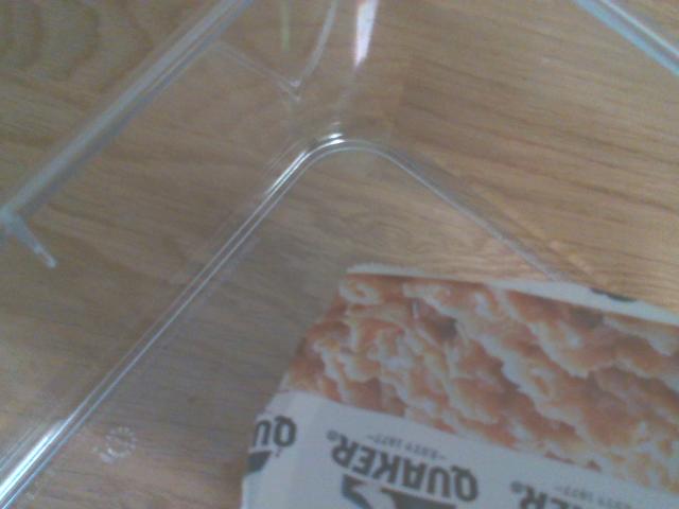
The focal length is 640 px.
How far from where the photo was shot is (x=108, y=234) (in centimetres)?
18.0

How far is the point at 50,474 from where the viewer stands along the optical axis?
16.0 cm

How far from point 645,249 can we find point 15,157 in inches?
7.58

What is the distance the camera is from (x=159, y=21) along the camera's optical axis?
0.198 metres

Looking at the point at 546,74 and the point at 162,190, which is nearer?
the point at 162,190

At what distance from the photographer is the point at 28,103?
0.608 ft

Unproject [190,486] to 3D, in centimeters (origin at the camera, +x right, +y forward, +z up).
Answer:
(-3.8, 16.5, -6.1)

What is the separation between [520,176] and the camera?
0.209 metres

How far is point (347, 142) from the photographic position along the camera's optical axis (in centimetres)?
20.1

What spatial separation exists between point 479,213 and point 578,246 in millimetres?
34

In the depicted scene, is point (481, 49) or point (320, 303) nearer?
point (320, 303)

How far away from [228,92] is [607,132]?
0.414ft

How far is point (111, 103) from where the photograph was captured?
7.35 inches

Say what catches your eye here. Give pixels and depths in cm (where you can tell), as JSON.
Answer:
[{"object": "container", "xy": [318, 148], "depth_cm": 19.9}, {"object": "cereal", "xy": [467, 403]}]

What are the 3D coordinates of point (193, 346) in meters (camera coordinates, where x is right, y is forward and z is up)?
(-0.040, 0.175, -0.027)

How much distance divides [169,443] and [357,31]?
13.9cm

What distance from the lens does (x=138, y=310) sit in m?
0.175
